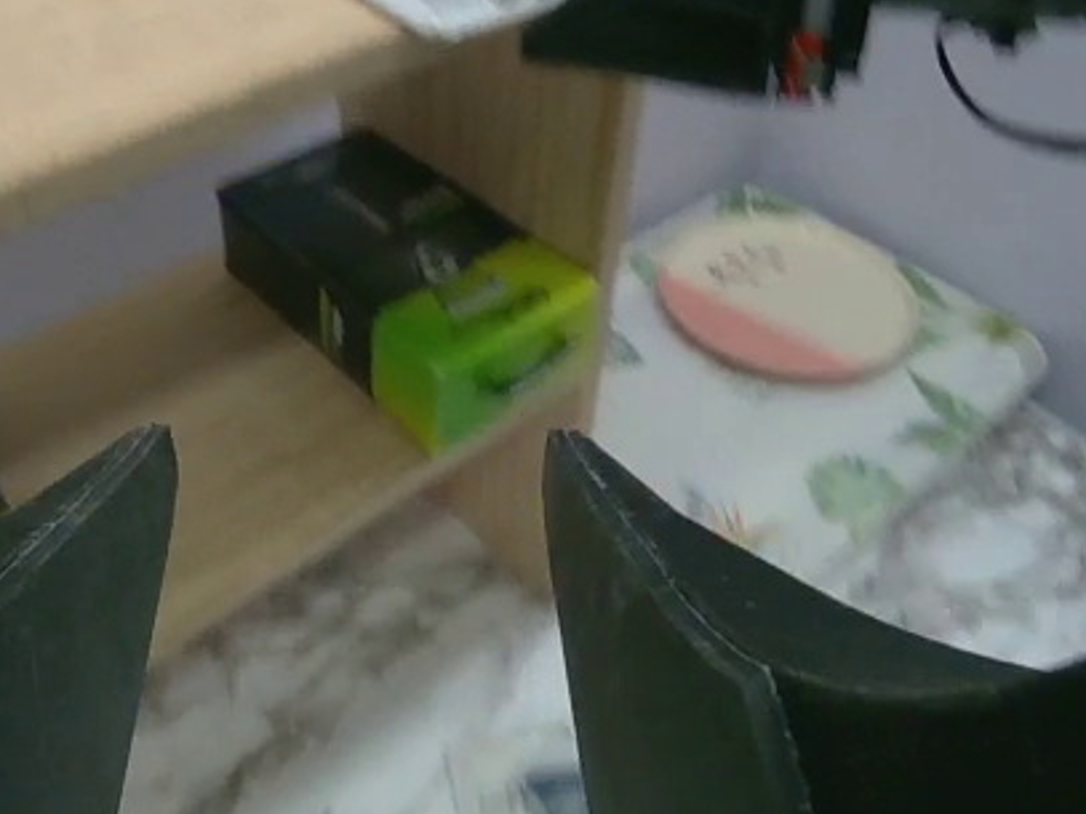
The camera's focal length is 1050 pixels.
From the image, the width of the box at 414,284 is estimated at 10.7 centimeters.
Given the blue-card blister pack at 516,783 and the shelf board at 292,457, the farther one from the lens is the blue-card blister pack.
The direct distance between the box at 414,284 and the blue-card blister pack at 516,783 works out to 29.5 centimeters.
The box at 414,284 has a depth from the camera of 48.2 centimeters.
